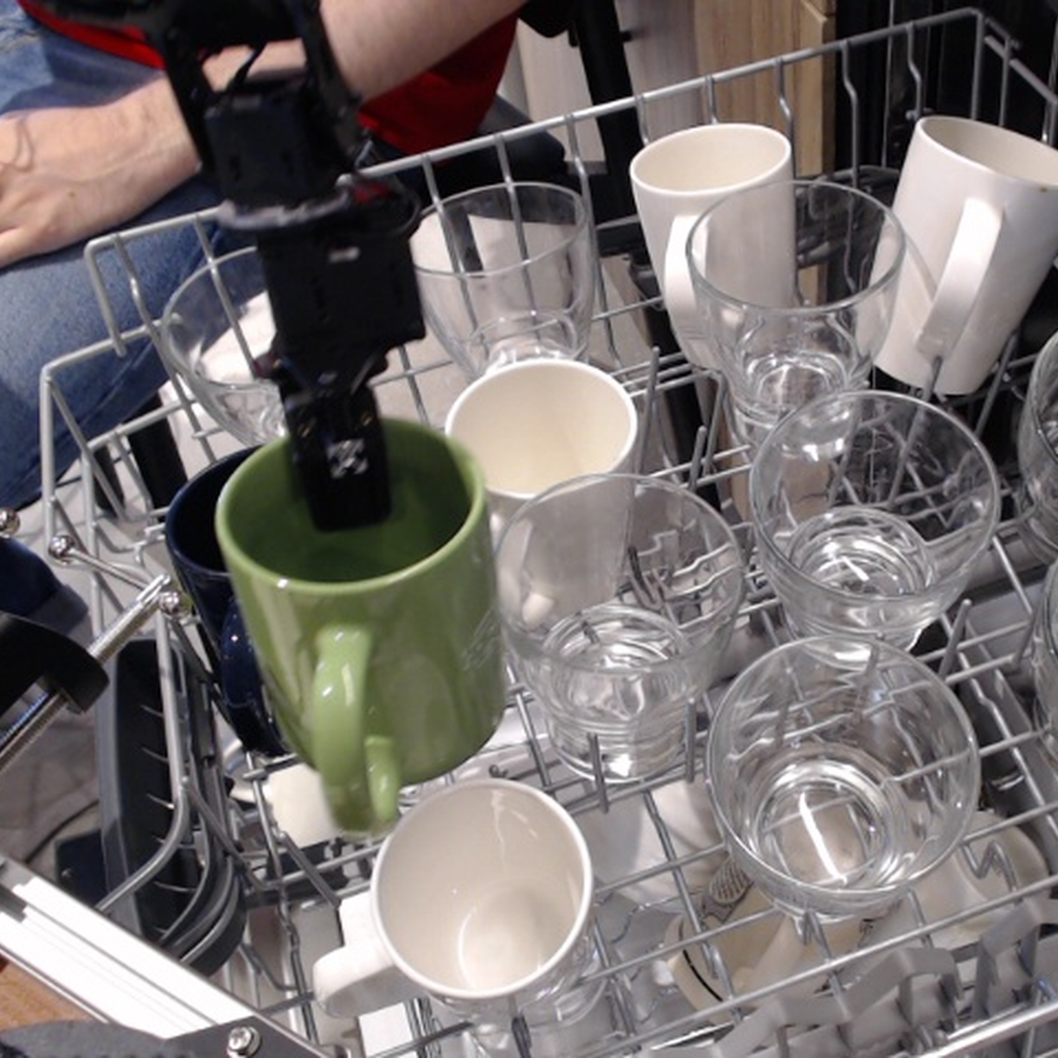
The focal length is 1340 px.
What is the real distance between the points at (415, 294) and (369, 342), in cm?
2.2
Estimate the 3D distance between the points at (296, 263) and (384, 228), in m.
0.03
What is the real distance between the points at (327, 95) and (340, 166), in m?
0.03
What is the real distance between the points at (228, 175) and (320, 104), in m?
0.04
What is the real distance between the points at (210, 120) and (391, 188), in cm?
5.9
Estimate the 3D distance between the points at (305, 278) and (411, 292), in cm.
3.3
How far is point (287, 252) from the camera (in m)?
0.41
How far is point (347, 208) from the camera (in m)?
0.42
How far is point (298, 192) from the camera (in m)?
0.41
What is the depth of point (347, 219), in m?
0.41
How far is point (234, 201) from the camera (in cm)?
40.8
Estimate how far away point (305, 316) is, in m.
0.42
